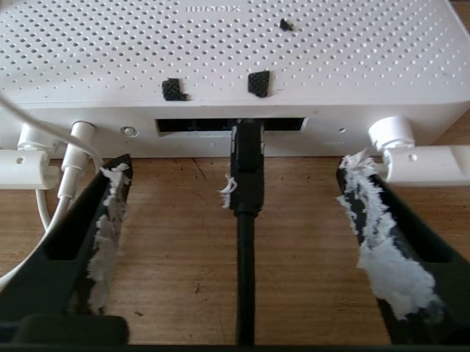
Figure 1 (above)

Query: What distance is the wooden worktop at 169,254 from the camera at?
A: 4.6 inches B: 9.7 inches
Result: A
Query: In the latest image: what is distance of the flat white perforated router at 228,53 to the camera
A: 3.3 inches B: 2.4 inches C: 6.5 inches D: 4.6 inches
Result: D
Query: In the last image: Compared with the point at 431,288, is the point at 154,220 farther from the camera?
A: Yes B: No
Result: A
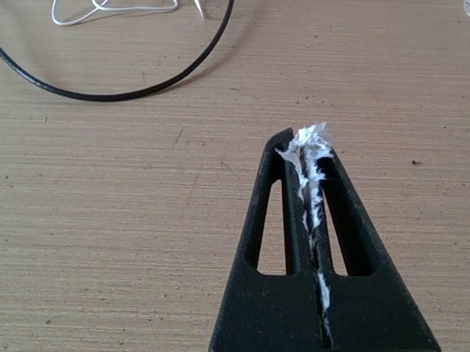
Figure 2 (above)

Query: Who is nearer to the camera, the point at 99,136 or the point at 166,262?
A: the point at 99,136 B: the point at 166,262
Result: B
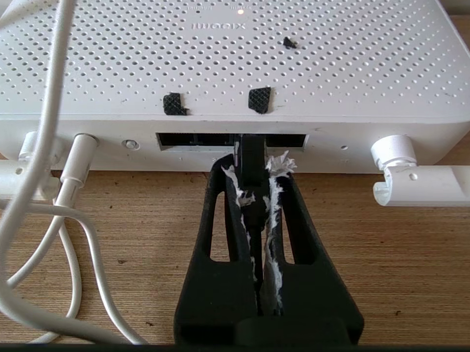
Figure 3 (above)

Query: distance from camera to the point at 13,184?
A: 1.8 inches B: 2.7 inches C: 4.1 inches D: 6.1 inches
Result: C
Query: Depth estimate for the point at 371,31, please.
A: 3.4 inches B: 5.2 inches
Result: B
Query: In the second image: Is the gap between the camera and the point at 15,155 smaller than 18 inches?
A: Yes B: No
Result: A
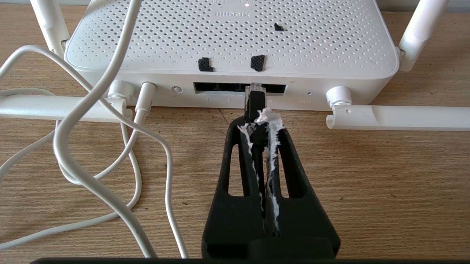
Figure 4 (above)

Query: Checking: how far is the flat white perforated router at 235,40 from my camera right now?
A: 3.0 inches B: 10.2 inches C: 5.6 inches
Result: C
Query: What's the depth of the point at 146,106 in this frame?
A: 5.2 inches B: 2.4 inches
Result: A
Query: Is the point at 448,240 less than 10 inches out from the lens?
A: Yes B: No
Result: A
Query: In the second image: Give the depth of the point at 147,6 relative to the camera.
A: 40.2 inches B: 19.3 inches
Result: B
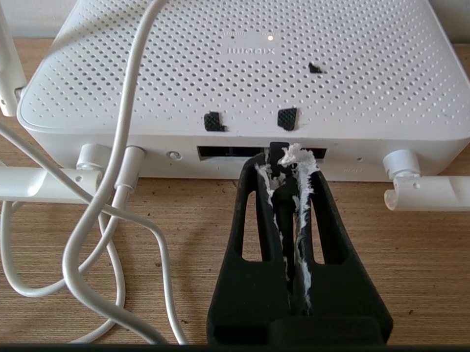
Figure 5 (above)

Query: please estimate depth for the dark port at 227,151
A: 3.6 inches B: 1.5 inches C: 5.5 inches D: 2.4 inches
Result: C
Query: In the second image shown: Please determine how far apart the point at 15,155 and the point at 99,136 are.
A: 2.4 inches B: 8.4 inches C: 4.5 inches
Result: A
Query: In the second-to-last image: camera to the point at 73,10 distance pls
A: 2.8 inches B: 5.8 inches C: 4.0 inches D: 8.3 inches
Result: D
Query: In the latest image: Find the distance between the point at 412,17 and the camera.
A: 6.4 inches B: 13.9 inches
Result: A
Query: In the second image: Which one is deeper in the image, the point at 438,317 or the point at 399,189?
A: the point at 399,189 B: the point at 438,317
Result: A
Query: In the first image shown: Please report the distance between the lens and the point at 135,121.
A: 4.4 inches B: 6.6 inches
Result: A
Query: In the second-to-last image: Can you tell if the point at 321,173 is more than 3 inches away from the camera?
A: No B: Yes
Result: B
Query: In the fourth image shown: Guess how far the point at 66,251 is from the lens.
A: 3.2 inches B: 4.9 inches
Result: B
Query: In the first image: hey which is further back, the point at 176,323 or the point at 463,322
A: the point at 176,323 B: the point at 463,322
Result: A
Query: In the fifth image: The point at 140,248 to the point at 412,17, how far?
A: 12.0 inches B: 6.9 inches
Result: B
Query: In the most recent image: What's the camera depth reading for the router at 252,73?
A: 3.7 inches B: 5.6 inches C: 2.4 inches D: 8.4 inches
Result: B
